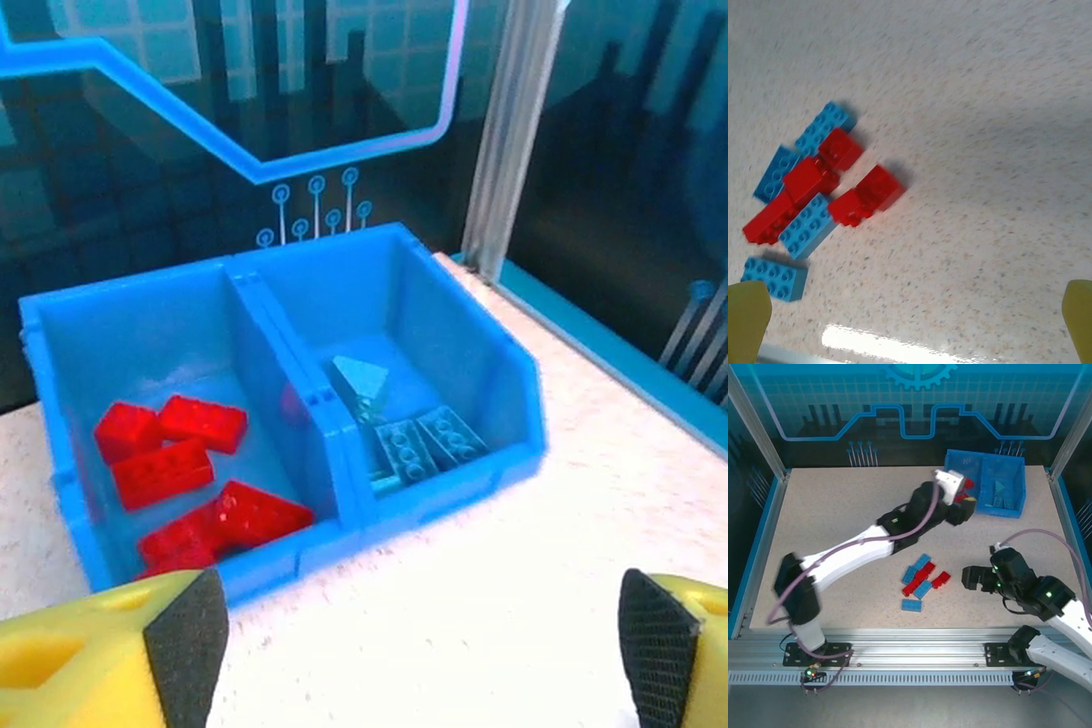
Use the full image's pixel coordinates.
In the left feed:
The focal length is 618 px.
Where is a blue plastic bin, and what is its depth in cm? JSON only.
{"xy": [144, 333], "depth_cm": 47.7}
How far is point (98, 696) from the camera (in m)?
0.061
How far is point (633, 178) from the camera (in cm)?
58.1
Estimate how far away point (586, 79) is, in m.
0.579
